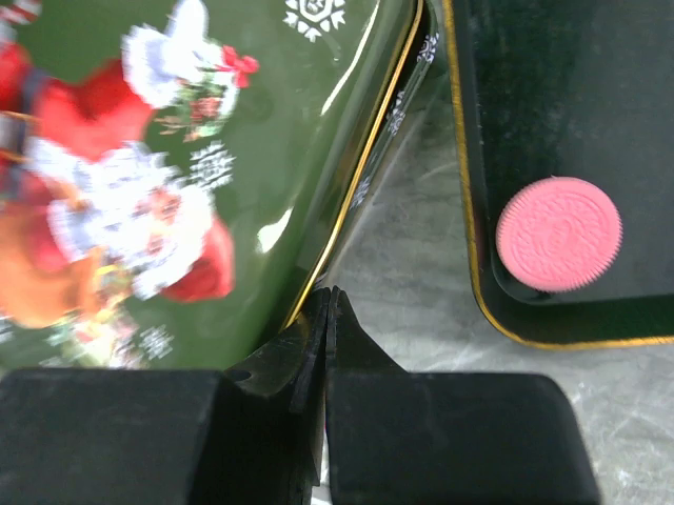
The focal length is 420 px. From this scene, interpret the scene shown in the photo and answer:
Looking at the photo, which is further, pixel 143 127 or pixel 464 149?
pixel 464 149

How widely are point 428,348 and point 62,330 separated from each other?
0.143 meters

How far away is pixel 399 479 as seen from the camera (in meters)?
0.029

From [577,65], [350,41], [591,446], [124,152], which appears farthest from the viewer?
[591,446]

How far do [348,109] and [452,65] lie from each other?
0.263ft

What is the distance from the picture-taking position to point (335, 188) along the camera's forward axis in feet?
0.349

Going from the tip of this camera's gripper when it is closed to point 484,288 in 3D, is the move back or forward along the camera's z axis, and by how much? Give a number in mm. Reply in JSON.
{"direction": "forward", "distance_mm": 21}

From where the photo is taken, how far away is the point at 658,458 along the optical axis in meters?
0.188

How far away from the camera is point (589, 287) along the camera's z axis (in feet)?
0.557

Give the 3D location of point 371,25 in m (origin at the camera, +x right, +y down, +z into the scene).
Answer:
(0.005, -0.048, 0.087)

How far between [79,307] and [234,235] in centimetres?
5.8

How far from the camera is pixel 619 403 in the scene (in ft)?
0.603

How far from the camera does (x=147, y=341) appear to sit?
0.385 feet

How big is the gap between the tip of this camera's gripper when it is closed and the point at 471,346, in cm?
7.8

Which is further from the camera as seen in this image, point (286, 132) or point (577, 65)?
point (577, 65)

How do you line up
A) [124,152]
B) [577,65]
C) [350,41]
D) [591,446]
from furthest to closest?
[591,446], [577,65], [124,152], [350,41]

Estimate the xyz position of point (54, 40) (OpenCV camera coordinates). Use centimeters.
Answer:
(-7.7, -5.6, 10.9)

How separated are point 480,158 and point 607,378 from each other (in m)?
0.114

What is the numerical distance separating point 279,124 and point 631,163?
137mm

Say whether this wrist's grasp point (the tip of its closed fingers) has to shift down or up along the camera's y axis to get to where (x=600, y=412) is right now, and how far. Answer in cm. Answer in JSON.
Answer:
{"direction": "down", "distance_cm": 5.6}

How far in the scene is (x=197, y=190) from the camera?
10.5cm

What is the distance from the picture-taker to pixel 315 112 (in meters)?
0.094

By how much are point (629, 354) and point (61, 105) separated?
22.7cm

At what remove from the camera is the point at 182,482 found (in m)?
0.029

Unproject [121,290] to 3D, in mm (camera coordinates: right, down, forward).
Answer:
(-63, 11, 116)

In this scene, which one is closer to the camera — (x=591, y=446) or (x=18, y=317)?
(x=18, y=317)

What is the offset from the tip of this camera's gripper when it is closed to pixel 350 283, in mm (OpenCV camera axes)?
(8, -3, 41)
